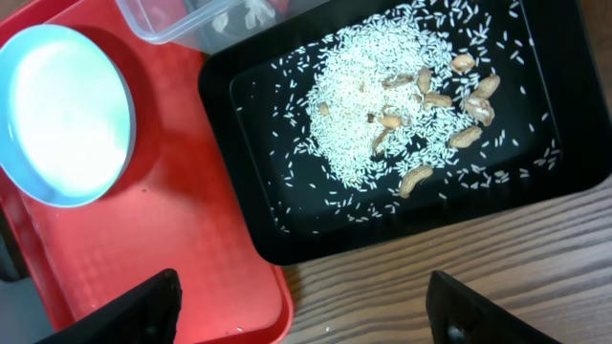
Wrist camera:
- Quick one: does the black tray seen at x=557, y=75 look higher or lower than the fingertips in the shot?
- Higher
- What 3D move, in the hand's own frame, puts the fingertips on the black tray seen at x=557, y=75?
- 18.6 cm to the right, 4.2 cm up, 16.4 cm forward
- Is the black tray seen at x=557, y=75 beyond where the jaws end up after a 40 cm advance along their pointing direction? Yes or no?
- No
